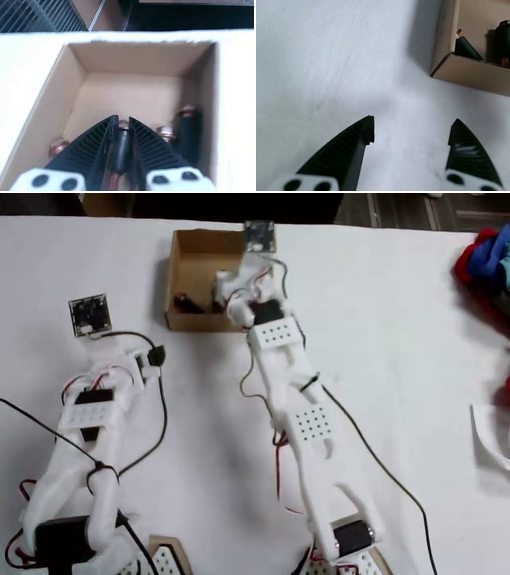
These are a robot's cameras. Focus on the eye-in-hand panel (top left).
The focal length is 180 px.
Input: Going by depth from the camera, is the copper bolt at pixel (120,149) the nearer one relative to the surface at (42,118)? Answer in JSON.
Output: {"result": true}
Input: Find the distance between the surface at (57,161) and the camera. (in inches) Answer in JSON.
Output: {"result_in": 3.4}
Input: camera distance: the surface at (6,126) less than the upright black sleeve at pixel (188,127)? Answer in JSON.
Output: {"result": false}
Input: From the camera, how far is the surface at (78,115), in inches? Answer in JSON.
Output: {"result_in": 8.2}
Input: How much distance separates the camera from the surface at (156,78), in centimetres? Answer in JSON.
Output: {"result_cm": 20.9}
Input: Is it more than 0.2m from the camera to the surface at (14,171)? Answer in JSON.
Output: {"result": false}
